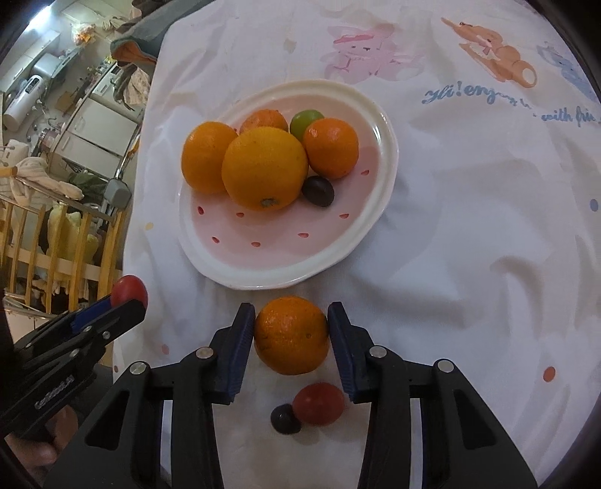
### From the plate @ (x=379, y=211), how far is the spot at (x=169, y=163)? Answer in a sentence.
The actual distance between the plate @ (x=379, y=211) and the spot at (x=169, y=163) is close to 246 mm.

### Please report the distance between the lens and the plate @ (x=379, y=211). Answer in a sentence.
The plate @ (x=379, y=211) sits 126 mm from the camera.

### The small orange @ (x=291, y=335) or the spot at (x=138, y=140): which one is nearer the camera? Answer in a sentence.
Of the small orange @ (x=291, y=335) and the spot at (x=138, y=140), the one in front from the camera's view is the small orange @ (x=291, y=335).

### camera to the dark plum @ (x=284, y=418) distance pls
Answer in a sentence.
The image puts the dark plum @ (x=284, y=418) at a depth of 120 mm.

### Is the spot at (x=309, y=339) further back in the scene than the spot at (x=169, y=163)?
no

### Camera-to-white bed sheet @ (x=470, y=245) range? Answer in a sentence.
The camera is separated from the white bed sheet @ (x=470, y=245) by 107 mm.

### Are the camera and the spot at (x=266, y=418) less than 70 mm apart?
no

